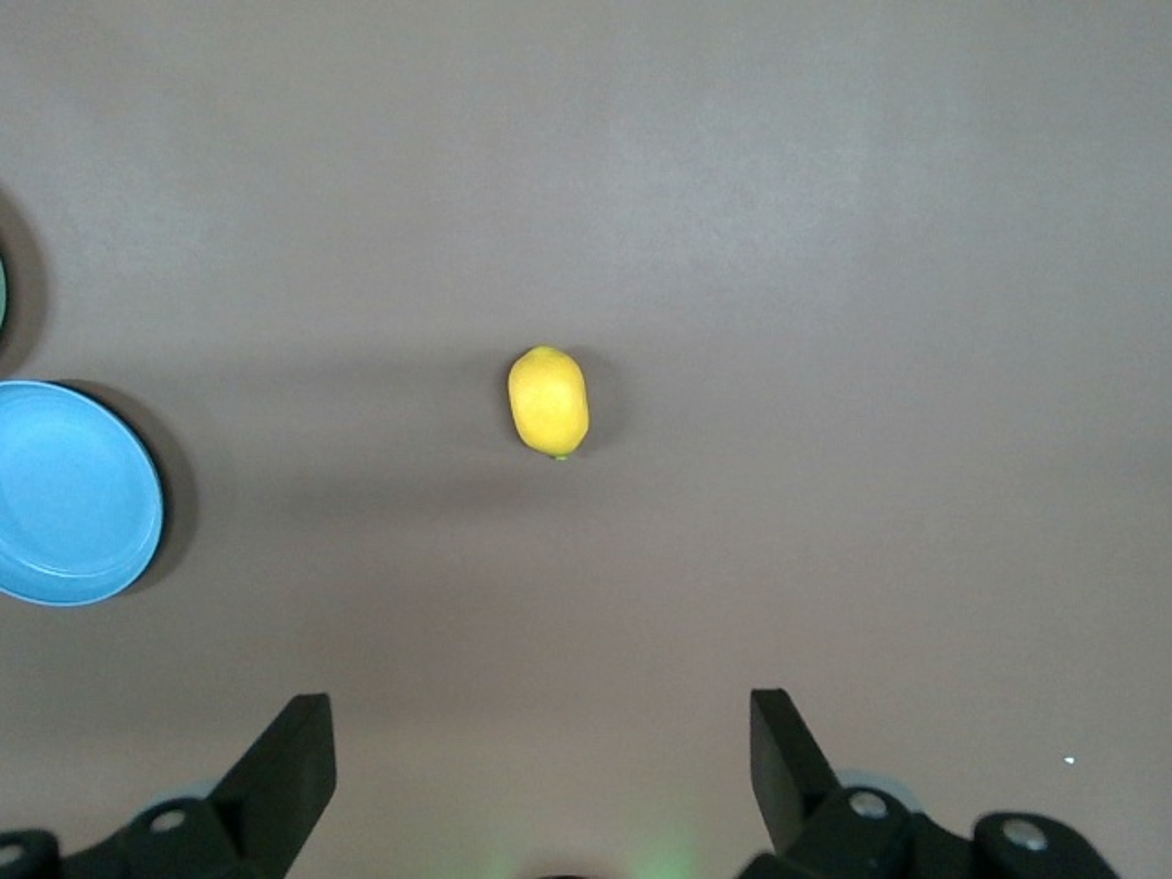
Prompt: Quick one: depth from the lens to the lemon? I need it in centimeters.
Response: About 52.8 cm from the camera.

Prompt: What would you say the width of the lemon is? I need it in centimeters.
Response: Around 5.6 cm across.

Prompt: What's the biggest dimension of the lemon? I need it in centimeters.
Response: Approximately 8.6 cm.

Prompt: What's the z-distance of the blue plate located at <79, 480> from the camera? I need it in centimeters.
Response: 60.3 cm.

